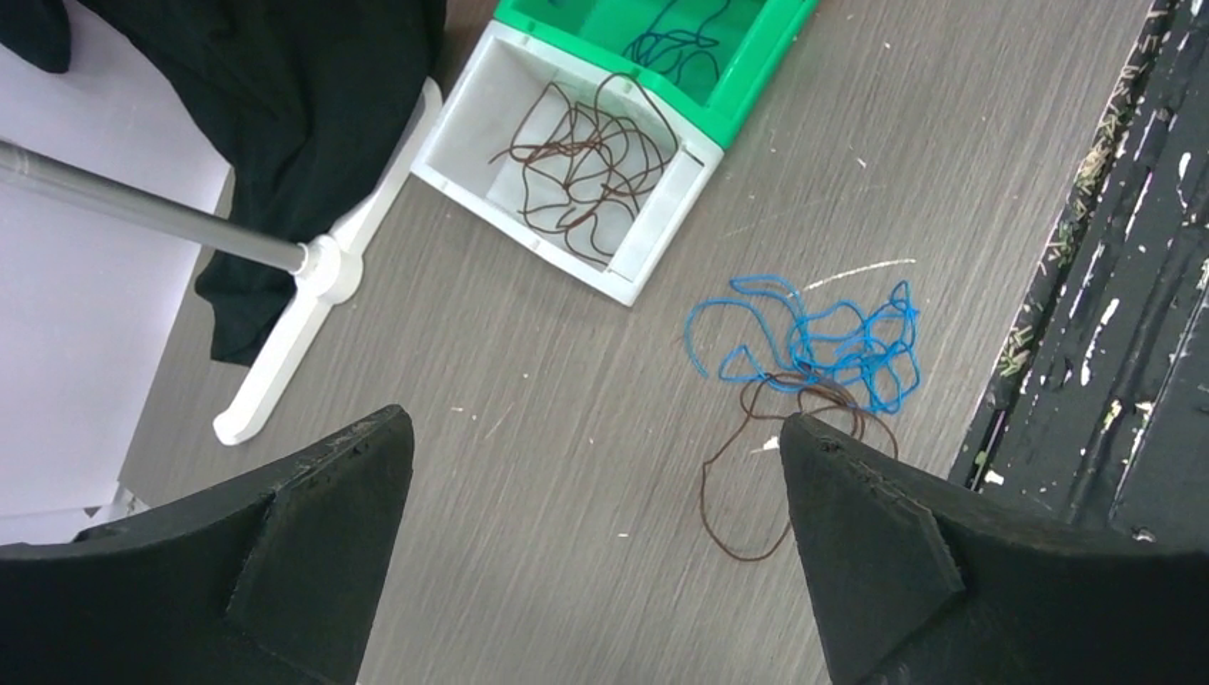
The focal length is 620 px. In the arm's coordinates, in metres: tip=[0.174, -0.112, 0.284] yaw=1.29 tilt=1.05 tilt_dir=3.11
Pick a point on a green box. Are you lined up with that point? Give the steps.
Green box: at (707, 56)
Where the gripper would land if it went straight down: (766, 424)
Gap right in the image ≈ -0.031 m
Gap up in the image ≈ 0.262 m
Image right, in the arm's axes = (cos(yaw), sin(yaw)) = (cos(1.29), sin(1.29)) = (0.277, 0.961)
Image up, in the arm's axes = (-sin(yaw), cos(yaw)) = (-0.961, 0.277)
Move = gap right × image right + gap up × image up = -0.031 × (0.277, 0.961) + 0.262 × (-0.961, 0.277) = (-0.260, 0.043) m
New position = tip + move = (0.174, -0.112) + (-0.260, 0.043) = (-0.086, -0.069) m
Distance to move = √((-0.260)² + 0.043²) = 0.264 m
Lined up (within 0.02 m)? 0.264 ≥ 0.02, so no
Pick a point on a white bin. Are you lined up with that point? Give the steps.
White bin: at (513, 67)
Where the gripper would land if it went straight down: (766, 424)
Gap right in the image ≈ -0.161 m
Gap up in the image ≈ 0.256 m
Image right, in the arm's axes = (cos(yaw), sin(yaw)) = (cos(1.29), sin(1.29)) = (0.277, 0.961)
Image up, in the arm's axes = (-sin(yaw), cos(yaw)) = (-0.961, 0.277)
Move = gap right × image right + gap up × image up = -0.161 × (0.277, 0.961) + 0.256 × (-0.961, 0.277) = (-0.291, -0.084) m
New position = tip + move = (0.174, -0.112) + (-0.291, -0.084) = (-0.117, -0.196) m
Distance to move = √((-0.291)² + (-0.084)²) = 0.303 m
Lined up (within 0.02 m)? 0.303 ≥ 0.02, so no
